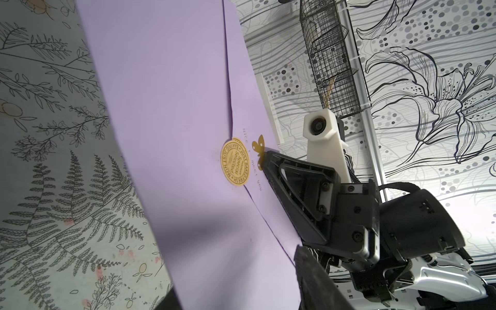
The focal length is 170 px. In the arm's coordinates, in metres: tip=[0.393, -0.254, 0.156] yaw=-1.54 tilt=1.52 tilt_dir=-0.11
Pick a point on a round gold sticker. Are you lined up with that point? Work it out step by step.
Round gold sticker: pixel (235, 165)
Going straight down, the gripper lands at: (67, 294)
Offset right in the image ≈ -0.033 m (as if seen from straight overhead; perspective puts the point's pixel right of the landing spot)
Offset up in the image ≈ 0.034 m
Image right, in the arm's axes = (cos(yaw), sin(yaw)) = (cos(-1.54), sin(-1.54)) = (0.031, -1.000)
Image up, in the arm's axes = (-sin(yaw), cos(yaw)) = (1.000, 0.031)
Move = offset right × image right + offset up × image up = -0.033 × (0.031, -1.000) + 0.034 × (1.000, 0.031) = (0.033, 0.034) m
Goal = tip + move = (0.393, -0.254) + (0.033, 0.034) = (0.426, -0.220) m
Length of the move = √(0.033² + 0.034²) = 0.047 m
Lined up (within 0.02 m)? 0.047 ≥ 0.02, so no
